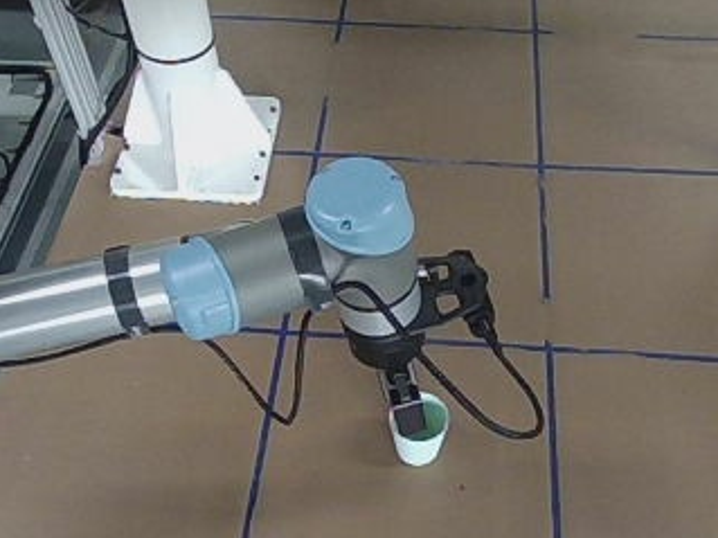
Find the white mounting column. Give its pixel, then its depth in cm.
(185, 129), 136.0 cm
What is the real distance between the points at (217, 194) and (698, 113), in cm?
90.1
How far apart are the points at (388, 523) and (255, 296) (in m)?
0.536
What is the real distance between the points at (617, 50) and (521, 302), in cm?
69.4
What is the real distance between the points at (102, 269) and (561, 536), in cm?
65.5
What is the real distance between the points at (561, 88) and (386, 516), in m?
0.946
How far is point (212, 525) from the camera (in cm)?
107.5
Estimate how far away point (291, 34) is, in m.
1.695
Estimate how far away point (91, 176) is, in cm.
144.7
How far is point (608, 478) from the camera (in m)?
1.118
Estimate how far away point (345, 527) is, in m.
1.075
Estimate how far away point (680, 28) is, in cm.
170.6
